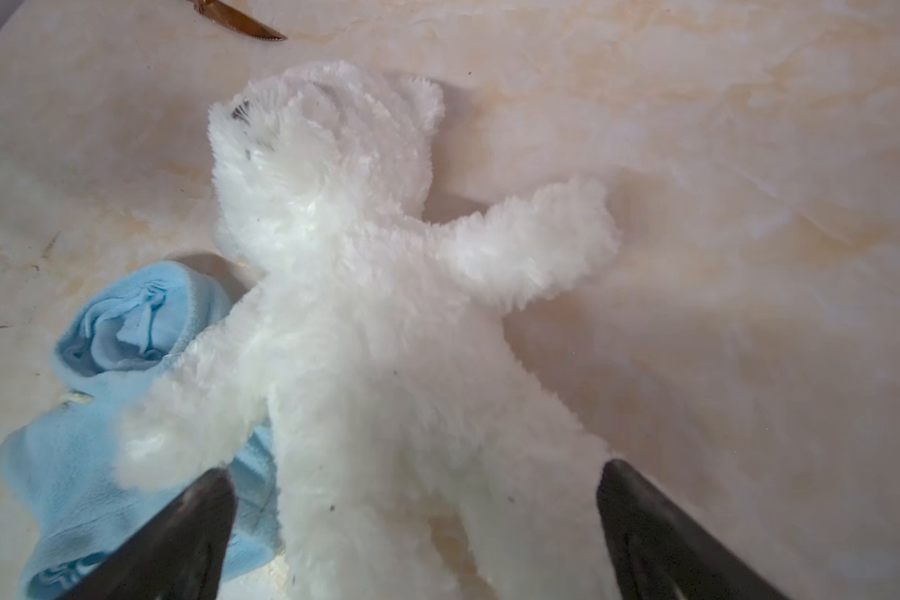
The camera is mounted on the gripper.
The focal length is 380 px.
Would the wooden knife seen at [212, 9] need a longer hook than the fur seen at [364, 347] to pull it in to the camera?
yes
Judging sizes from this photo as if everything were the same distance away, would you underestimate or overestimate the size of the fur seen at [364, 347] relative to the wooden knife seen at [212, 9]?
overestimate
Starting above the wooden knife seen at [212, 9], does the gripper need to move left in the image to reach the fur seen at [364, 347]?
no
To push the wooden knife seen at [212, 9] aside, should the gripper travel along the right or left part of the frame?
left
